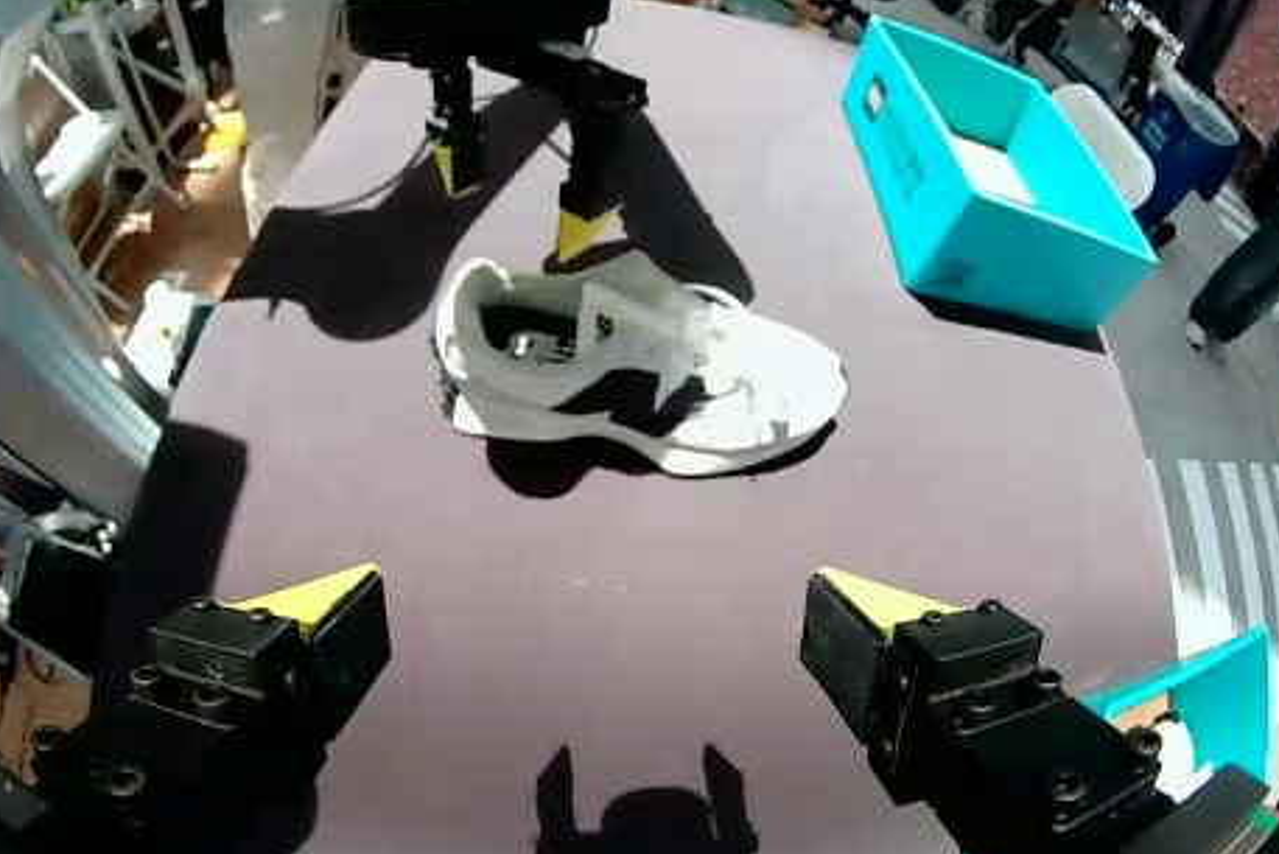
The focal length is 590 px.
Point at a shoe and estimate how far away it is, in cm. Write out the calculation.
Pixel: (625, 354)
Edges: (623, 444), (658, 269)
Size in pixels = √((658 - 623)² + (444 - 269)²) = 178 px
True size ≈ 11.7 cm
Depth = focal length × true size / size in pixels = 590 × 11.7 / 178 = 38.8 cm
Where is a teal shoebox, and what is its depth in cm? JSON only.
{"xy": [1003, 214], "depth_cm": 42.7}
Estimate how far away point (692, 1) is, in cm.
208.5
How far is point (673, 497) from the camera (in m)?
0.401
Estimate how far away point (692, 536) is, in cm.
38.7
